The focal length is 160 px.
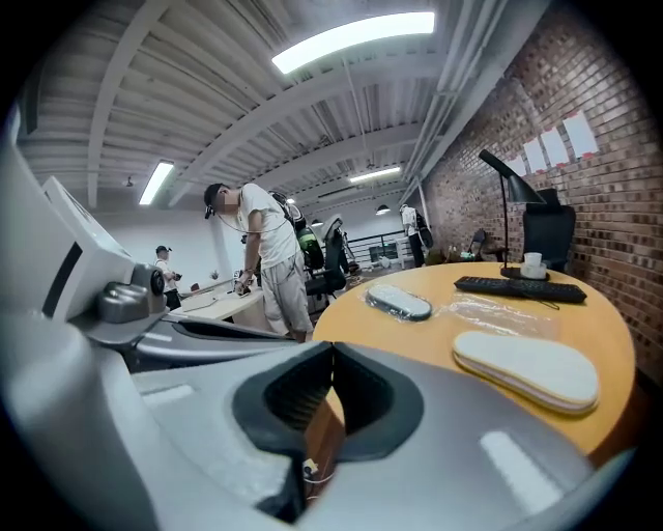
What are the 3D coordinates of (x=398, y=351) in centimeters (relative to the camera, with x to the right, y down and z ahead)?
(14.1, 18.7, 29.9)

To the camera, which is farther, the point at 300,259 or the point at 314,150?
the point at 314,150

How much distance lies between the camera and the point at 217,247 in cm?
369.5

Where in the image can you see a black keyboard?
(518, 288)

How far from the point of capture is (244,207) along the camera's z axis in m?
1.009

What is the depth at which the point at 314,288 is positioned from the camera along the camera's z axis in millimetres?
1834

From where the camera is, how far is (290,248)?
1.135 meters

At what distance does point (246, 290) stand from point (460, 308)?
4.313ft

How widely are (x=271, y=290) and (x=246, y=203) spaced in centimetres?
67.7

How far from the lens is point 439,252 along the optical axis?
3857 mm

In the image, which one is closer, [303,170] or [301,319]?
[301,319]

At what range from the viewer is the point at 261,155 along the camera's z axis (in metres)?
2.580

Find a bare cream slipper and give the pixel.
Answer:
(526, 367)

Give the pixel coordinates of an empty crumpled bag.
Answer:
(497,309)

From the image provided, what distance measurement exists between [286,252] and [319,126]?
2.545m

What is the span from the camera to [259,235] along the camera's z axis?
1030 mm

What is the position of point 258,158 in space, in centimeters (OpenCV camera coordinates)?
(-153.0, -218.2, 264.2)

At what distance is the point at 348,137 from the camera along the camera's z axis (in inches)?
101.99

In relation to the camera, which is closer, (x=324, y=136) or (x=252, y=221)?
(x=252, y=221)

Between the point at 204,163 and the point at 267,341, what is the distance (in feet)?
10.174
